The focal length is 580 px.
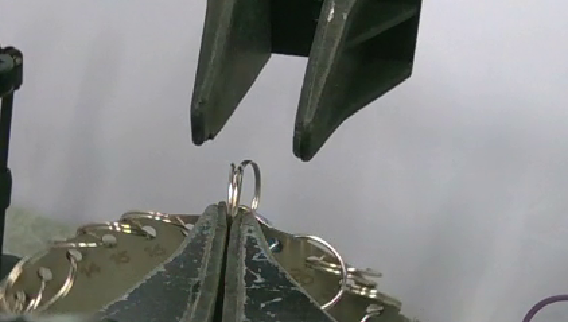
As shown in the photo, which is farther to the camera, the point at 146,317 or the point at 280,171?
the point at 280,171

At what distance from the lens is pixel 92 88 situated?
0.785m

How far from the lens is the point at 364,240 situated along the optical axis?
2.527 ft

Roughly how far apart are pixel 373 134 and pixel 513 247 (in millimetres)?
224

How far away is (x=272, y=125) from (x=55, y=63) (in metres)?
0.315

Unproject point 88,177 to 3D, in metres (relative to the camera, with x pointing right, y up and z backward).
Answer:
(-0.283, -0.023, -0.826)

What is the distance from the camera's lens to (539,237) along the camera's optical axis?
0.725m

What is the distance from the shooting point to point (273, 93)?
73.6 centimetres

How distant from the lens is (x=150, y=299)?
0.087 m

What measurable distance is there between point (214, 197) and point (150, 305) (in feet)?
2.346

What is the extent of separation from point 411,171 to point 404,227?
7.5 centimetres

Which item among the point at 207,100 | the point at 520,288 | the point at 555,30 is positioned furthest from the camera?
the point at 520,288

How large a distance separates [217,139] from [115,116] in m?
0.149

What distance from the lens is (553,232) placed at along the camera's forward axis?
72.0 cm

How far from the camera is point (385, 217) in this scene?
75.5 centimetres

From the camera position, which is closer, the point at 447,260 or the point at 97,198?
the point at 447,260

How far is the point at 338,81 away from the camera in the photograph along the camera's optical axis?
0.172 metres

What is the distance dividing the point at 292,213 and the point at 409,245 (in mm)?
157

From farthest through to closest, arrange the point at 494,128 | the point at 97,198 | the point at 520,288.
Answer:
the point at 97,198 → the point at 520,288 → the point at 494,128

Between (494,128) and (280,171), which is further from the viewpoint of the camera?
(280,171)

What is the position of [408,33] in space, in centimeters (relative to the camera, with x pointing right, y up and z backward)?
(4.4, 4.6, -20.8)

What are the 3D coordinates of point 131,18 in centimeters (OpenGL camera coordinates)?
(-20.0, 18.6, -74.6)

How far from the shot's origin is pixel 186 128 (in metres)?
0.775
